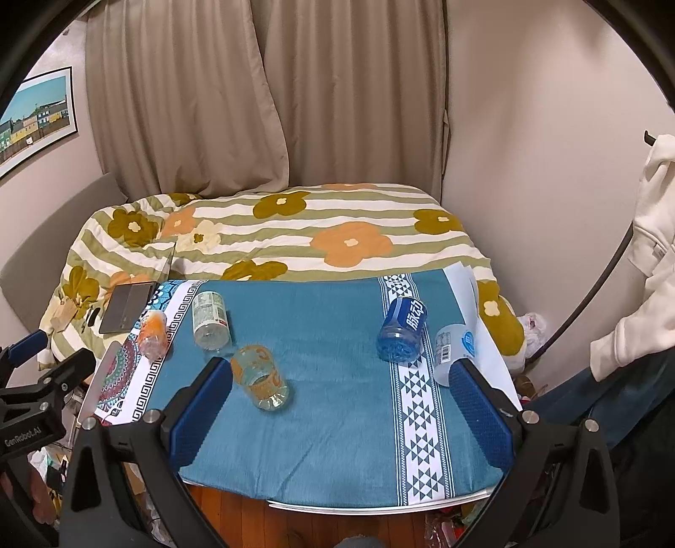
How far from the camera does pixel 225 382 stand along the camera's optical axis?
99mm

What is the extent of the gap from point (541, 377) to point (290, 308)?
0.865 metres

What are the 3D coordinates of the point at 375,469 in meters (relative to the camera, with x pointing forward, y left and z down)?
(0.261, -0.046, 0.226)

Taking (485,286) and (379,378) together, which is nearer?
(379,378)

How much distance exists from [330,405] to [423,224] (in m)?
0.890

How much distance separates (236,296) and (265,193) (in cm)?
97.9

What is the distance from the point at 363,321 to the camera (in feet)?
1.457

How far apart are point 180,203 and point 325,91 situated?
1.093 m

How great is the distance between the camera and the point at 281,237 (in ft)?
3.266

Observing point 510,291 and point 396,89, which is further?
point 396,89

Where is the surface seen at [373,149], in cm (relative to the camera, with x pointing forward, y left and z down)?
(137.1, -20.7, -81.3)

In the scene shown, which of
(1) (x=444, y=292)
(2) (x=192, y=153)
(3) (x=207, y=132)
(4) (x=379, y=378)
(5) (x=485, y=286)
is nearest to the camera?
(4) (x=379, y=378)

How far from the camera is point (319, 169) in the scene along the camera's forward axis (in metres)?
1.440

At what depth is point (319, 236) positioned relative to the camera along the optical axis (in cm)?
98.5

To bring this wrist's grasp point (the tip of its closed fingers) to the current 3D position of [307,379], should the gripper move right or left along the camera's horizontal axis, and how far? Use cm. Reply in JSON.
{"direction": "left", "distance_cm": 4.7}

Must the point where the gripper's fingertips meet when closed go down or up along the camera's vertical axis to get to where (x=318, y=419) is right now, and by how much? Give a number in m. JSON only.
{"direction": "down", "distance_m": 0.142}

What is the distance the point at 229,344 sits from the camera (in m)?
0.410

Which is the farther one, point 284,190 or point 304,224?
point 284,190

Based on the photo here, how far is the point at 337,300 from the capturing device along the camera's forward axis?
1.586 feet

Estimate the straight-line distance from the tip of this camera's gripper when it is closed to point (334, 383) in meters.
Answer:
0.252

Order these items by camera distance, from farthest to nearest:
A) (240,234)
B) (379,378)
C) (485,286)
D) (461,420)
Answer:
(240,234) → (485,286) → (379,378) → (461,420)

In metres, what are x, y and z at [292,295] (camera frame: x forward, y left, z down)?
(0.499, 0.089, 0.016)

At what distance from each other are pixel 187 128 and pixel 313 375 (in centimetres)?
158.2

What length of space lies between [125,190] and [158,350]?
1.642 metres

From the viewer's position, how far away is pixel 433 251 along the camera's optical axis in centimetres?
87.0

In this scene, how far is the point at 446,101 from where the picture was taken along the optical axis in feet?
3.577

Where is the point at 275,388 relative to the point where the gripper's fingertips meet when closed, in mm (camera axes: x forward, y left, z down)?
(175, 81, 91)
